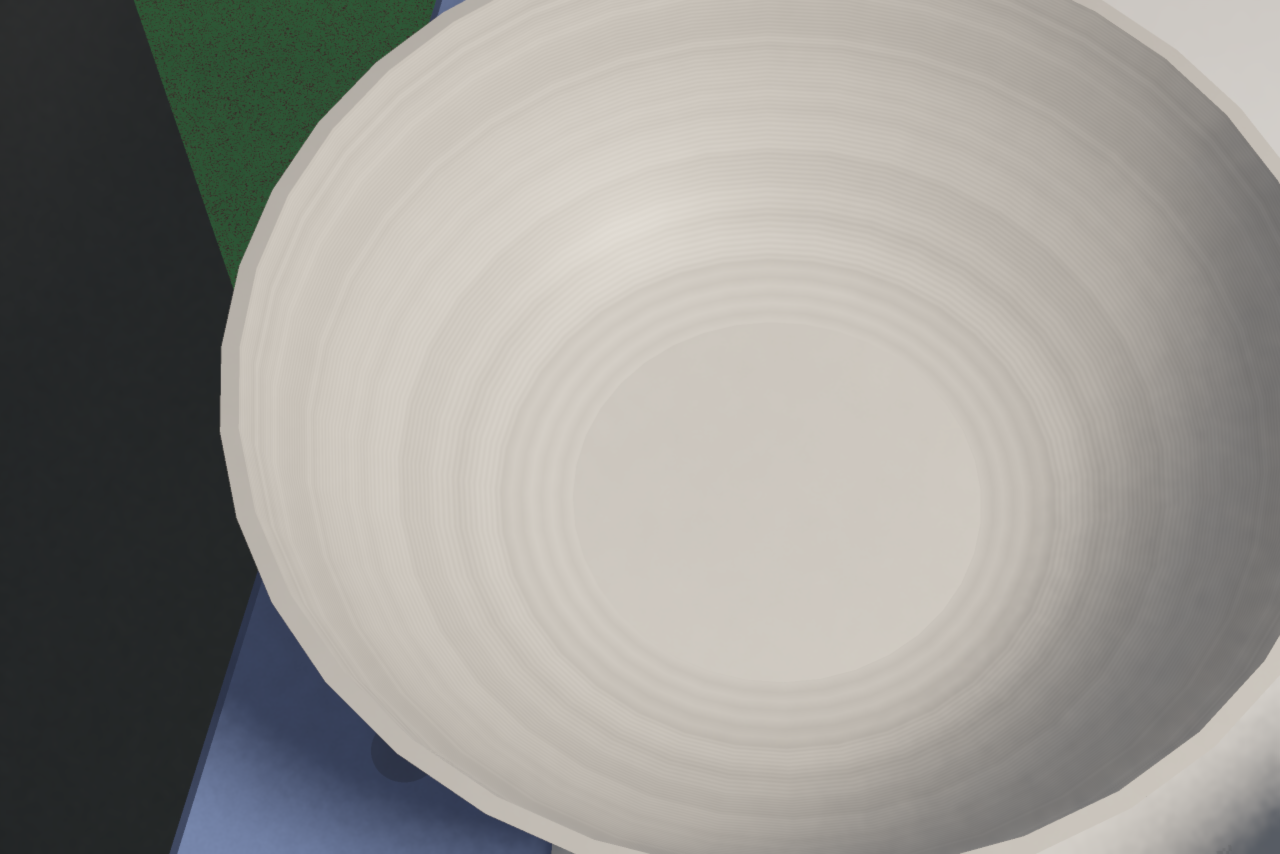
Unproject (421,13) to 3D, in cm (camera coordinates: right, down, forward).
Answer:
(-17.2, -32.5, 162.9)

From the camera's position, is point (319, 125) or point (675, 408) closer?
point (319, 125)

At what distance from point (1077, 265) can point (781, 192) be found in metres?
0.060

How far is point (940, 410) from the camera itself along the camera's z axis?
39.6cm

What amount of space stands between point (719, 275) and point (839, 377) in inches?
1.27

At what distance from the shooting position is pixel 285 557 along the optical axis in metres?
0.330

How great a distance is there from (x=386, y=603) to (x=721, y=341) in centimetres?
9.1

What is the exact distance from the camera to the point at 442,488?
0.379m

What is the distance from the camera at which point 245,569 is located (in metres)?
1.054

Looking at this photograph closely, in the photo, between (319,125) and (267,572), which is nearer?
(267,572)

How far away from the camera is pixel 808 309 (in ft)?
1.336

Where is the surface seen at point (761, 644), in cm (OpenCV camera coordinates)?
(2.2, 3.9, 37.2)

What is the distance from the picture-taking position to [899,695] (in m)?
0.365

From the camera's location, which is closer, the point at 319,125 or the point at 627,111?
the point at 319,125

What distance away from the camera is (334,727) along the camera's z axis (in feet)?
1.223

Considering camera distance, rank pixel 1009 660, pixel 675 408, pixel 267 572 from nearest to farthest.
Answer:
1. pixel 267 572
2. pixel 1009 660
3. pixel 675 408

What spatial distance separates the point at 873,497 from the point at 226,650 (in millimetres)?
709

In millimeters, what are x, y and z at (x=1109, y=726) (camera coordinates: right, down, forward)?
(76, 49, 337)

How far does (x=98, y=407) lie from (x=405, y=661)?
0.512 meters

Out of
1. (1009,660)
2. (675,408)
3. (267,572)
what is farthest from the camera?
(675,408)

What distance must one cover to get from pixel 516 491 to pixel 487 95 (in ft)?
0.245

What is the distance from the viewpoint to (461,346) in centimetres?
39.2

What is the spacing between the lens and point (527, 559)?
380 mm
